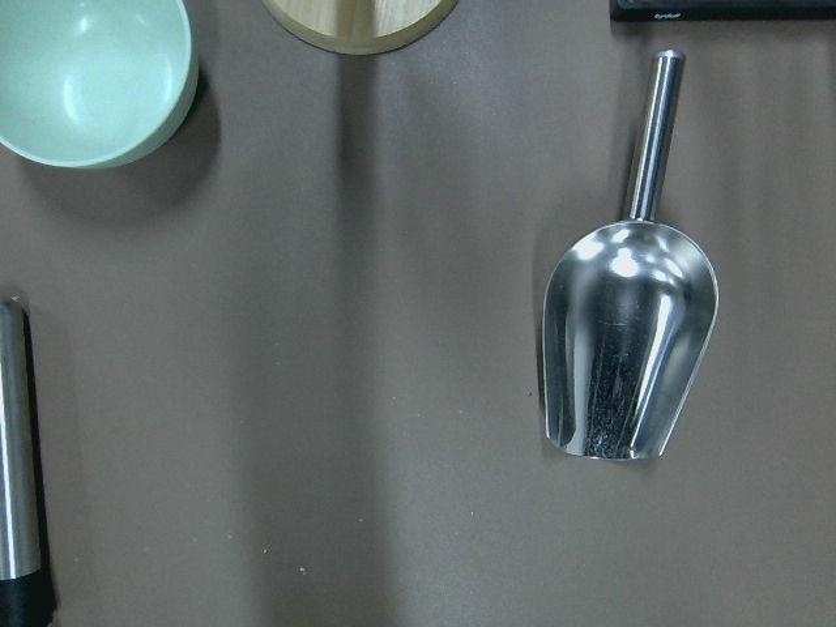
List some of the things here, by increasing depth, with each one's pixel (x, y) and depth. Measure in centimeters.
metal scoop: [630, 312], 35.1 cm
silver metal cylinder: [20, 546], 36.9 cm
light green bowl: [85, 84], 38.7 cm

